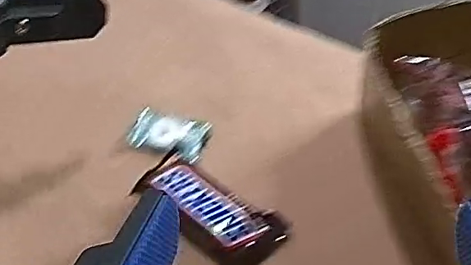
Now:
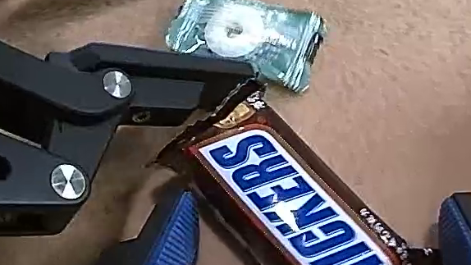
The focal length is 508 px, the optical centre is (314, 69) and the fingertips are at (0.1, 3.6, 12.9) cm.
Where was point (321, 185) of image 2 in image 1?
[209, 188]
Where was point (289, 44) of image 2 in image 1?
[193, 138]
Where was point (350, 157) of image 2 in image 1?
[226, 178]
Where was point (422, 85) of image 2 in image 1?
[265, 143]
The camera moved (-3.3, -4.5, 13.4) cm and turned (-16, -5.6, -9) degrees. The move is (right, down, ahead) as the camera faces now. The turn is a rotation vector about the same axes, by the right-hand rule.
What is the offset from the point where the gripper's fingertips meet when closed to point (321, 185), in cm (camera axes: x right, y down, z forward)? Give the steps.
Same point in image 1: (209, 188)
Lens distortion: small
Without the rotation = (209, 188) rotated by (16, 5.6, 9) degrees = (256, 30)
Shift in y = 30 − 185 = -155 px
Pixels from centre = 30 − 69 = -39 px
Depth = (focal length × move down − pixels from centre × move ahead) / shift = (508 × (-4.5) − (-39) × 13.4) / (-155) = (-2286 − (-522.6)) / (-155) = -1763.4 / (-155) = 11.4 cm
Right of the camera = (x − centre x) × depth / focal length = (321 − 314) × 11.4 / 508 = 0.2 cm
Down from the camera = (y − centre y) × depth / focal length = (185 − 69) × 11.4 / 508 = 2.6 cm
Offset = (right, down, depth) − fingertips = (0.2, 2.6, 11.4) − (0.1, 3.6, 12.9) = (0.1, -1.0, -1.5) cm
Between the fingers? maybe
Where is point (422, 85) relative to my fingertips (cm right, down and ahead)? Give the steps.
Same point in image 1: (265, 143)
Lens distortion: small
Without the rotation = (265, 143) rotated by (16, 5.6, 9) degrees = (315, -4)
Shift in x = 315 − 422 = -107 px
Pixels from centre = 315 − 314 = 1 px
Depth = (focal length × move right − pixels from centre × move ahead) / shift = (508 × (-3.3) − 1 × 13.4) / (-107) = (-1676.4 − 13.4) / (-107) = -1689.8 / (-107) = 15.8 cm
Right of the camera = (x − centre x) × depth / focal length = (422 − 314) × 15.8 / 508 = 3.4 cm
Down from the camera = (y − centre y) × depth / focal length = (85 − 69) × 15.8 / 508 = 0.5 cm
Offset = (right, down, depth) − fingertips = (3.4, 0.5, 15.8) − (0.1, 3.6, 12.9) = (3.3, -3.1, 2.9) cm
Between the fingers? no
